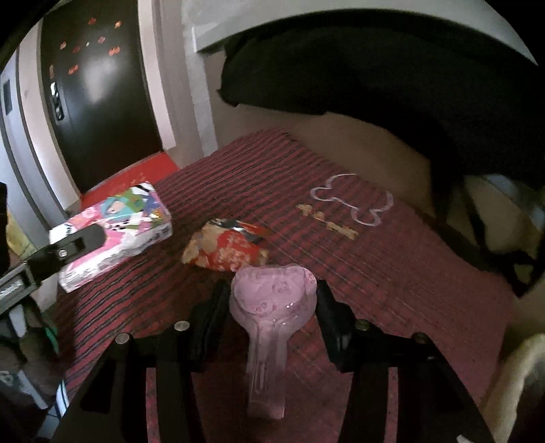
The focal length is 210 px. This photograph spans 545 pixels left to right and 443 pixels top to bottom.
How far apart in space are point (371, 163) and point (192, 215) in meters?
0.295

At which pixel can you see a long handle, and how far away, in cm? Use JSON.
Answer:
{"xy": [269, 327], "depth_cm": 9.4}

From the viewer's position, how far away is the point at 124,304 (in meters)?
0.186

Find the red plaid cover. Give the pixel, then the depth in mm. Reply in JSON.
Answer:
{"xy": [392, 279], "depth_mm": 191}

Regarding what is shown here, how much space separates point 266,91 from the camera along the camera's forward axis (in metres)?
0.356

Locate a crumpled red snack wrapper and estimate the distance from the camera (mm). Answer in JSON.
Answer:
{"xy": [228, 252], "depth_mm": 218}

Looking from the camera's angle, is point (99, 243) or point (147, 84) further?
point (147, 84)

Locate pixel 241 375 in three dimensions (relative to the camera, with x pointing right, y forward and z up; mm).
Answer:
(-24, 139, -116)

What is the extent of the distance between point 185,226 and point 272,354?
0.750 feet

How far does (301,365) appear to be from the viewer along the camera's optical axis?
14.3 centimetres

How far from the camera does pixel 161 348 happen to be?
0.061 metres

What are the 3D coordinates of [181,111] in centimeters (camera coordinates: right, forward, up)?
(-31.1, 59.3, 41.1)

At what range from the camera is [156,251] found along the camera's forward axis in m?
0.241

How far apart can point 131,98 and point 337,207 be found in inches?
83.52

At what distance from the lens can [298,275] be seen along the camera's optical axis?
0.112 m

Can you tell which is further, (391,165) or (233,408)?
(391,165)

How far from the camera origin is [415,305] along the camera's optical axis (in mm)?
165

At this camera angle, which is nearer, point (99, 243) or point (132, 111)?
point (99, 243)

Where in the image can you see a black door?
[95, 95]

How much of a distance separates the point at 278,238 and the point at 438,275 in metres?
0.202

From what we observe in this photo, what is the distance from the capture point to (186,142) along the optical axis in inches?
26.59
